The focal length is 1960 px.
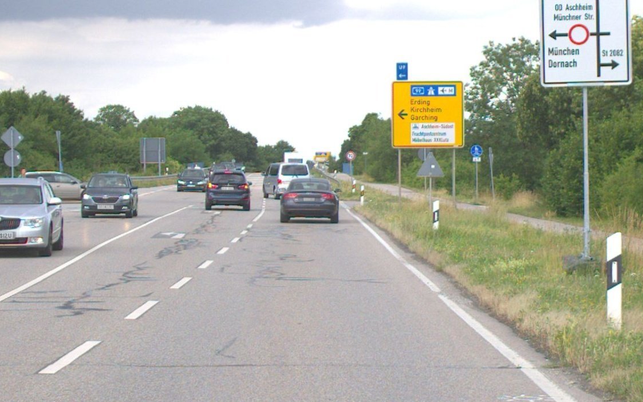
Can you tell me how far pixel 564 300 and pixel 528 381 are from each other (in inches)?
263

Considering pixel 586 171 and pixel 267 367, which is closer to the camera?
pixel 267 367

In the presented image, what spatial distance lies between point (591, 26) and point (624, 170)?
38.6 m

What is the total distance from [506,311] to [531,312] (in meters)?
1.67

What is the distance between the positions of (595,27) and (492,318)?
6.62 meters

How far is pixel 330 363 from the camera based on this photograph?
52.1 ft

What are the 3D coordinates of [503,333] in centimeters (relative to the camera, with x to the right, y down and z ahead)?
(179, 130, 1930)

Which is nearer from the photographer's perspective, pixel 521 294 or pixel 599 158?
pixel 521 294

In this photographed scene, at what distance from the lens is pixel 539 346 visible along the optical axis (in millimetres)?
17842

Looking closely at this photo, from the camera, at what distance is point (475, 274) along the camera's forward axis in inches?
1142

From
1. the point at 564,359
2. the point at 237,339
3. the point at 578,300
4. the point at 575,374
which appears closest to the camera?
the point at 575,374

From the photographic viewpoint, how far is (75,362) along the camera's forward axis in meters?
15.6

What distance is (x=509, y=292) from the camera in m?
24.0

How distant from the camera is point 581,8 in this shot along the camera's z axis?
26.8m

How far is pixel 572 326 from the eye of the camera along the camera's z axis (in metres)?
17.7

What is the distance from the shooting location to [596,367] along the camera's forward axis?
14892 mm

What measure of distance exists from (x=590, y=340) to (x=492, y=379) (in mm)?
1578

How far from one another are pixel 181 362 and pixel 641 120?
166 feet

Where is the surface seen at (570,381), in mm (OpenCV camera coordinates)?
(1847, 1329, 14561)

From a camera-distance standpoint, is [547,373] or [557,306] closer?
[547,373]

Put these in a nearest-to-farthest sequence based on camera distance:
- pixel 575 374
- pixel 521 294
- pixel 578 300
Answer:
pixel 575 374
pixel 578 300
pixel 521 294

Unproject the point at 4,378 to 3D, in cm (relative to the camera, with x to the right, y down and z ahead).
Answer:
(-234, 130, 1447)

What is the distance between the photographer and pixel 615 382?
13.9 metres
